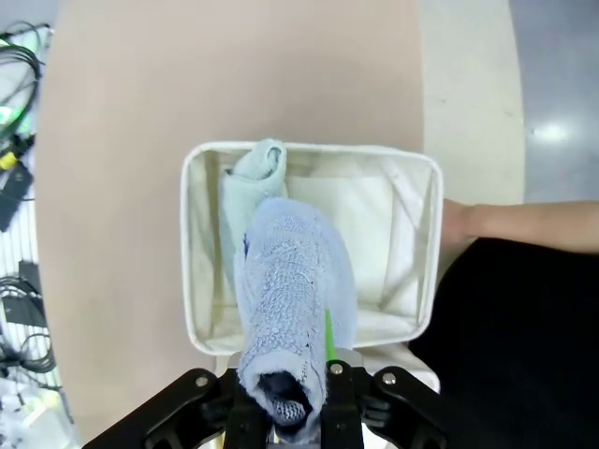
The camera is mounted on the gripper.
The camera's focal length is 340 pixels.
Q1. From the camera's point of view, which is nearer: the blue towel @ x=295, y=291 or the spot at x=438, y=214?
A1. blue towel @ x=295, y=291

Q2. Which has the larger depth value, the spot at x=211, y=259 or the bin @ x=201, y=159?
A2. spot at x=211, y=259

Q3. Between the spot at x=166, y=433 and the spot at x=133, y=111, which is further from where the shot was taken?
A3. spot at x=133, y=111

Q4. I need the actual distance from the bin @ x=201, y=159 to the spot at x=211, y=259, not the on-screen one. (in centimetres) Digits only.
A4. 11.5

Q5. Depth to the spot at x=437, y=214, please. (in centimetres) Digits only.
A5. 37.4

Q6. Let me check the distance from the blue towel @ x=295, y=291 to the spot at x=223, y=42. (in centimetres) Digits only.
A6. 43.3

Q7. The spot at x=341, y=209 — depth, in centimetres? Digits only.
A7. 46.4

